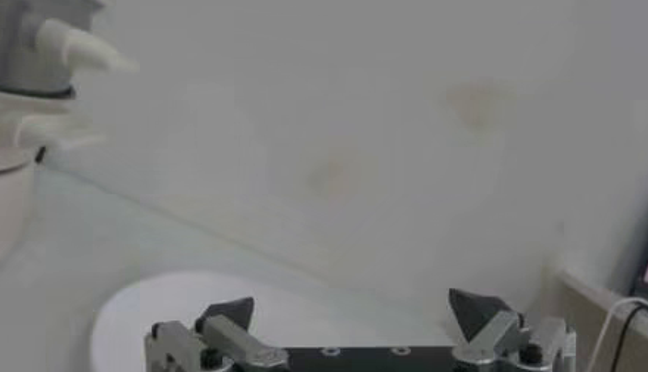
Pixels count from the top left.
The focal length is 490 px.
Question: how far away is the spot at <155, 3> from the camera in this shot
In cm, please.
Answer: 64.0 cm

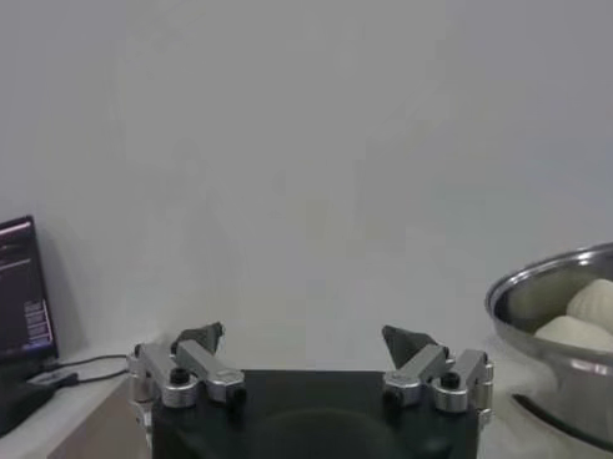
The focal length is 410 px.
Question: how far away is the spot at <447, 223> from the camera in this shot
In cm, please.
Answer: 67.0 cm

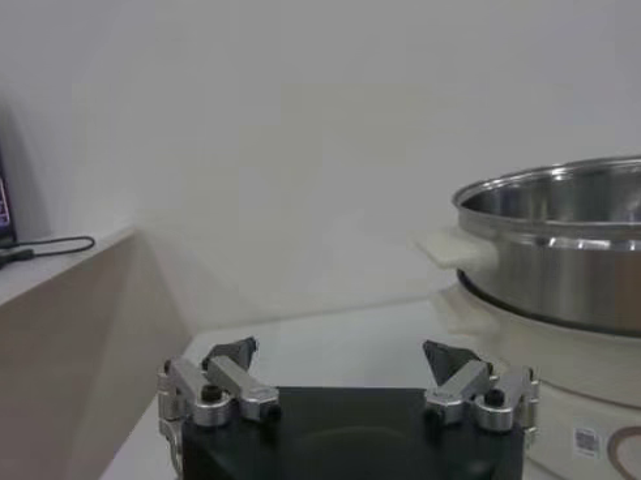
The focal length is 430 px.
Question: how far away is the spot at <307, 193> from the camera in this shot
In cm, please.
Answer: 69.6 cm

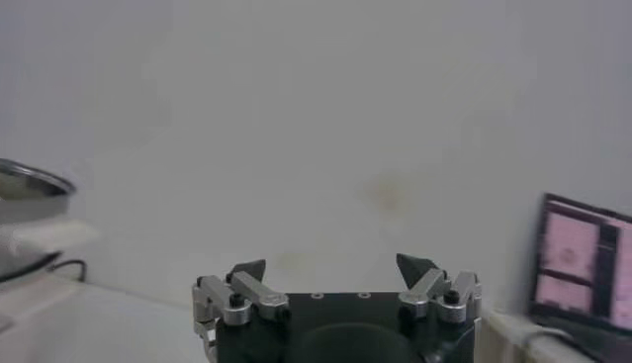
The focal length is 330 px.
Question: how far away is the spot at <413, 46> from the camera in this shot
In cm, please.
Answer: 65.3 cm

